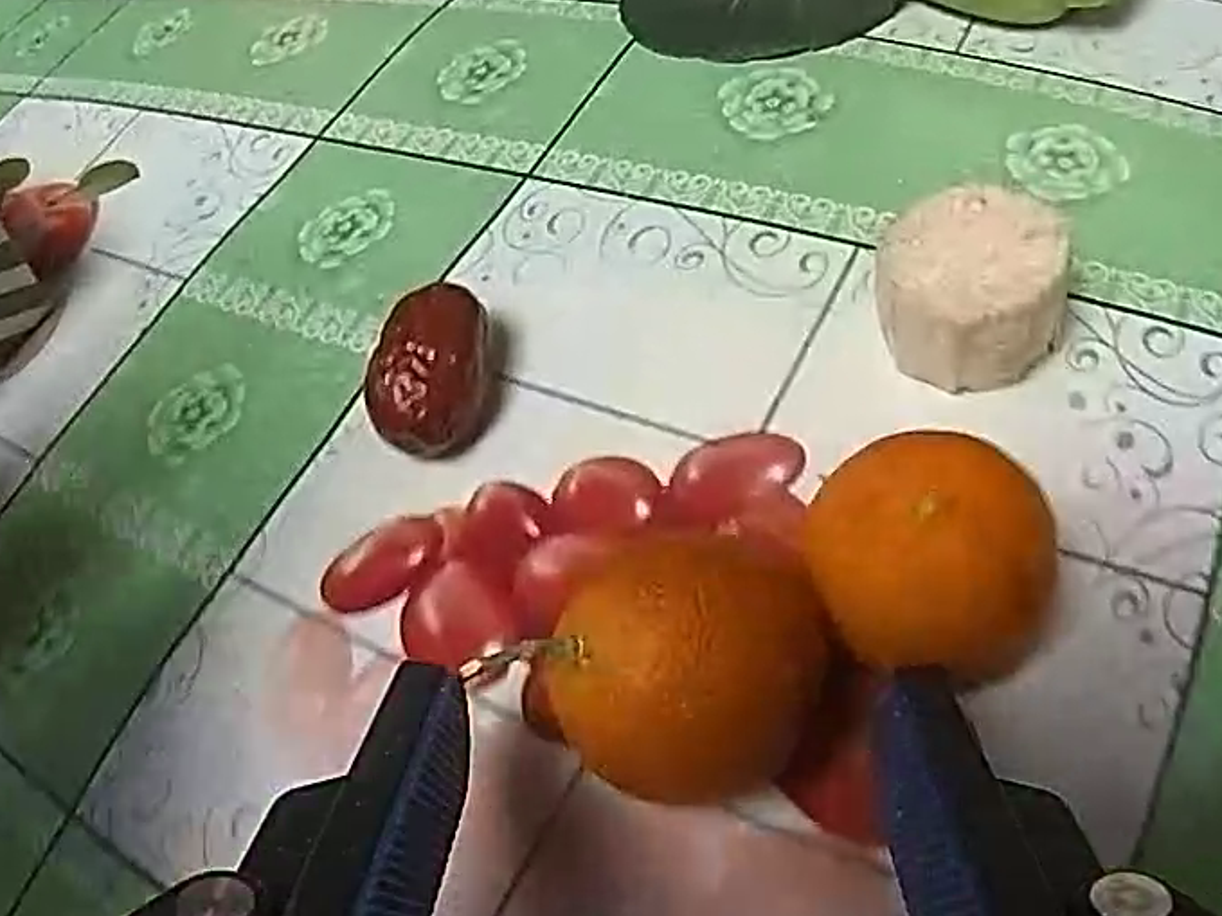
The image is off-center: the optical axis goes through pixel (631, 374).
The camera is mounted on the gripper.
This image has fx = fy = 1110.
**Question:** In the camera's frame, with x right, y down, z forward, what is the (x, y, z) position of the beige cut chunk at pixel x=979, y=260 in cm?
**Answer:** [4.4, -2.0, 15.0]

